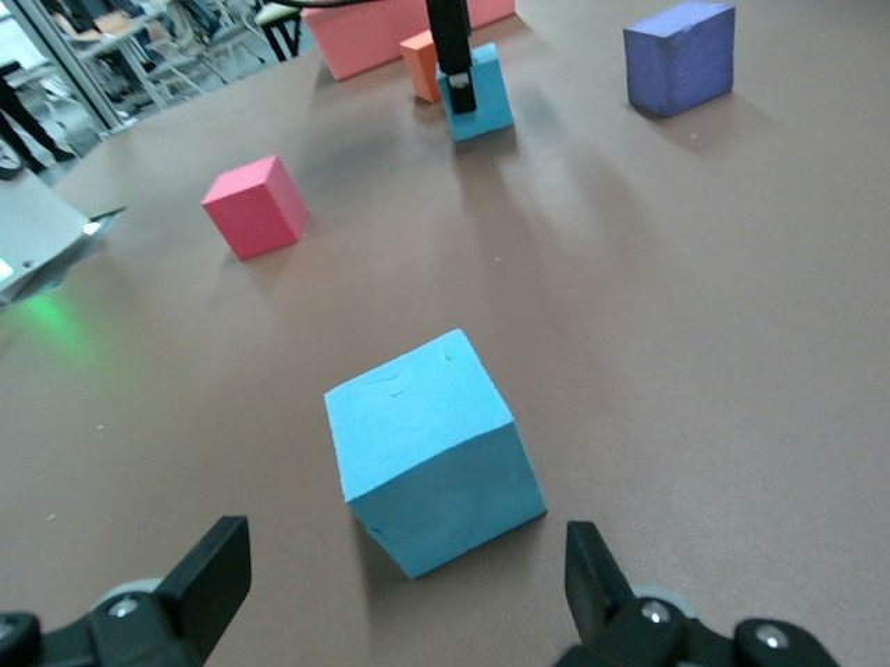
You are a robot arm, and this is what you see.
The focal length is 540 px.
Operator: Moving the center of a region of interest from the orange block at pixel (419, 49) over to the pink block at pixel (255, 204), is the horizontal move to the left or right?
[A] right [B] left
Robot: [B] left
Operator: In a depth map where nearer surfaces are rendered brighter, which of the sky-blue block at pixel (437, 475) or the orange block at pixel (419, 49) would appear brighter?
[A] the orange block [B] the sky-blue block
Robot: [B] the sky-blue block
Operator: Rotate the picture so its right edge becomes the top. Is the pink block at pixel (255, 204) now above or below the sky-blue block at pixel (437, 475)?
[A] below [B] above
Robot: [A] below
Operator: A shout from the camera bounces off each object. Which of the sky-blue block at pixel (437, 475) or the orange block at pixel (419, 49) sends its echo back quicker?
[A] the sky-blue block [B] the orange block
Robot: [A] the sky-blue block
